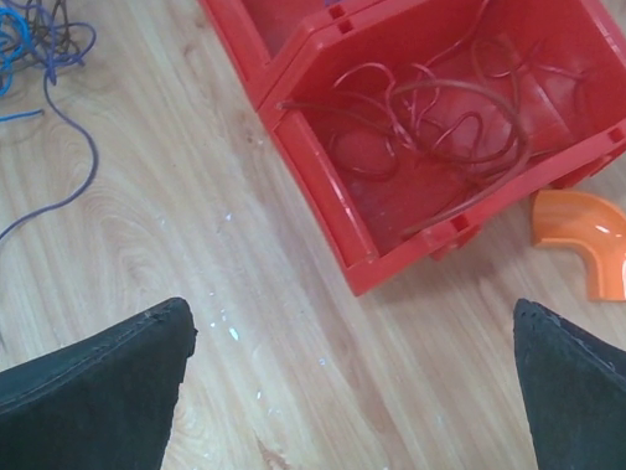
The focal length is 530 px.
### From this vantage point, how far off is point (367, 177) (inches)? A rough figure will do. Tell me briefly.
Point (367, 177) has a depth from the camera of 13 inches.

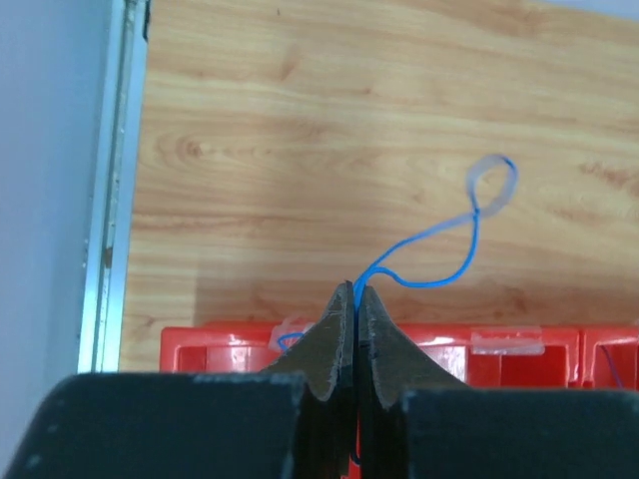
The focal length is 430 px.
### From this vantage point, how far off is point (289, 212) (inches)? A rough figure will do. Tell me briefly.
Point (289, 212) has a depth from the camera of 12 inches.

